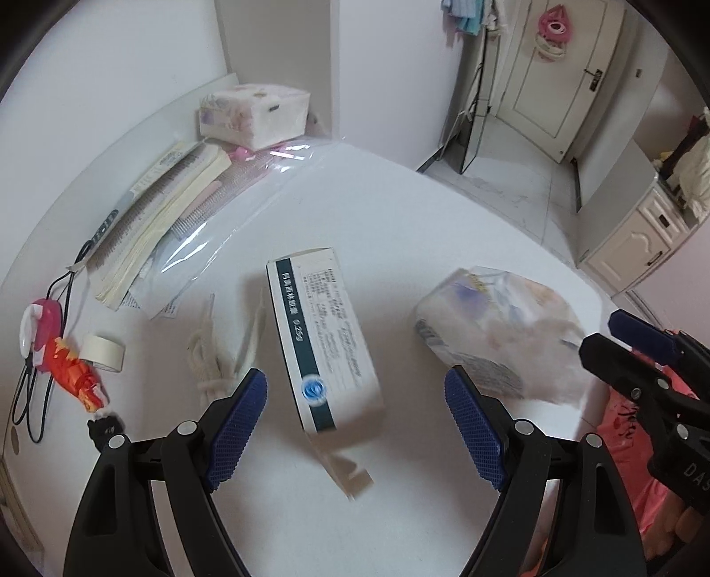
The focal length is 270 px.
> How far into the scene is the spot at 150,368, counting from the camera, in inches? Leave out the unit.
7.3
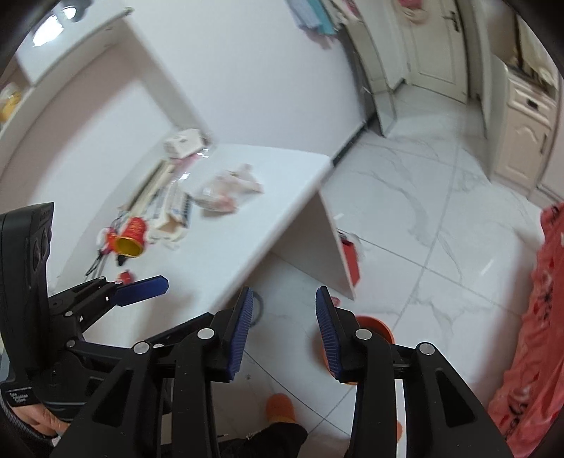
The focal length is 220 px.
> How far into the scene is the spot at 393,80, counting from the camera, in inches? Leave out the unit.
65.1
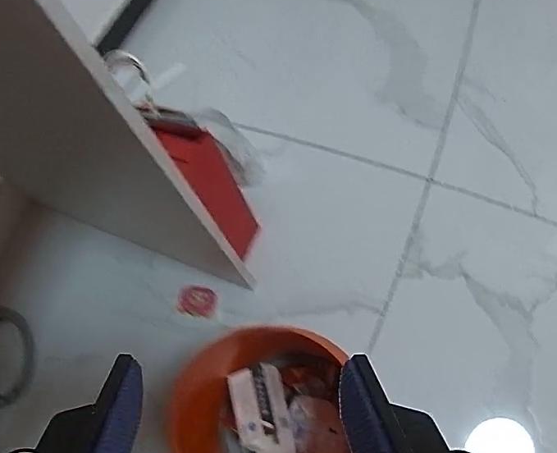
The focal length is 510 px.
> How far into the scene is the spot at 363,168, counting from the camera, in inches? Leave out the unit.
35.6
